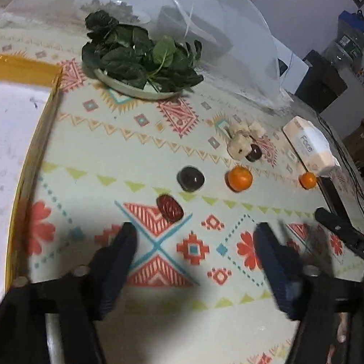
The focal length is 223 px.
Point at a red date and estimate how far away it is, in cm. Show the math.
Position in the image: (169, 207)
Edges: (159, 196), (180, 220)
Size in pixels = sqrt((180 - 159)^2 + (220 - 196)^2) = 32 px
Real size ≈ 3.0 cm
Depth = focal length * real size / size in pixels = 223 * 3.0 / 32 = 20.9 cm
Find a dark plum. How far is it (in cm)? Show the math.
Position in the image: (190, 178)
Edges: (181, 169), (199, 188)
Size in pixels = sqrt((199 - 181)^2 + (188 - 169)^2) = 26 px
Real size ≈ 2.9 cm
Depth = focal length * real size / size in pixels = 223 * 2.9 / 26 = 24.9 cm
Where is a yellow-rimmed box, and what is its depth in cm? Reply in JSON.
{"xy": [32, 155], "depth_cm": 14.5}
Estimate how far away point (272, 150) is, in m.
0.422
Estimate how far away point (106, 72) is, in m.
0.262
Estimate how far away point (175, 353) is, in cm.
14.0
